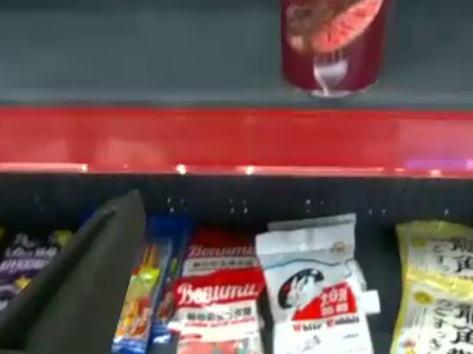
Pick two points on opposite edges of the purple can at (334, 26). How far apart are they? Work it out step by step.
Physical size: about 6.0 cm
Opposite edges: (281, 26), (385, 26)
Apparent size = 385 - 281 = 104 px
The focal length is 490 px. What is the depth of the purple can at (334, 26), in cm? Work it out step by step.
Distance = focal length * physical size / apparent size = 490 * 6.0 / 104 = 28.3 cm
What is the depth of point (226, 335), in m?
0.63
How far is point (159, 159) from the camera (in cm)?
31.3
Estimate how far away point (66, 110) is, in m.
0.30
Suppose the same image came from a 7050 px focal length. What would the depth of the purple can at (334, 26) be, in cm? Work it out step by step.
Distance = focal length * physical size / apparent size = 7050 * 6.0 / 104 = 406.7 cm
